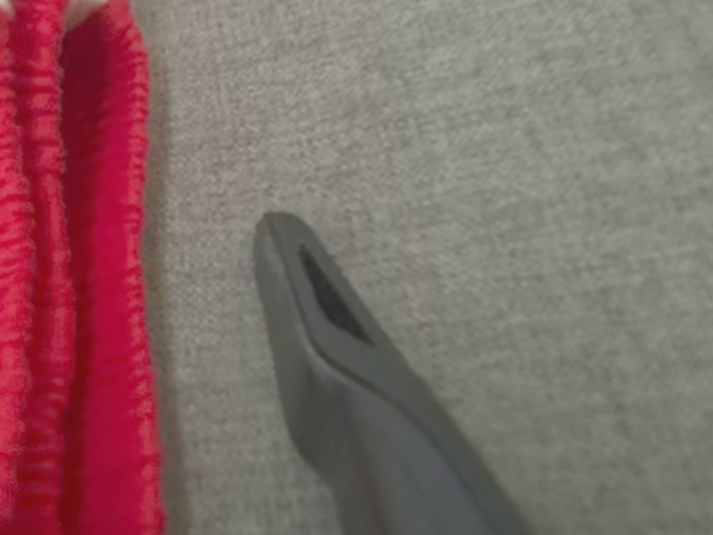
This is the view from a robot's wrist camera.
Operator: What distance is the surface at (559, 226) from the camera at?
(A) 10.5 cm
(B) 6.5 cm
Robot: A
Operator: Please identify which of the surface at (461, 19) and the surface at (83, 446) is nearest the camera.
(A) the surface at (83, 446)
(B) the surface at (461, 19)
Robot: A
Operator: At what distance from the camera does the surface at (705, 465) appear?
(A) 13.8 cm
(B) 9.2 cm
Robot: B
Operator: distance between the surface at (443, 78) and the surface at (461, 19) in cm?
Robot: 1.1 cm
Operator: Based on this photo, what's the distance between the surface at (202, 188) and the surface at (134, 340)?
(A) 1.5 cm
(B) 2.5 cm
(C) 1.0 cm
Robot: B
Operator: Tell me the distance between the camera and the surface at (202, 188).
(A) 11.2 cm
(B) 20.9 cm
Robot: A
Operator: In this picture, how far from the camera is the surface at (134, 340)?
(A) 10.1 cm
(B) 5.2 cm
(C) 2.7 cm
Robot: A
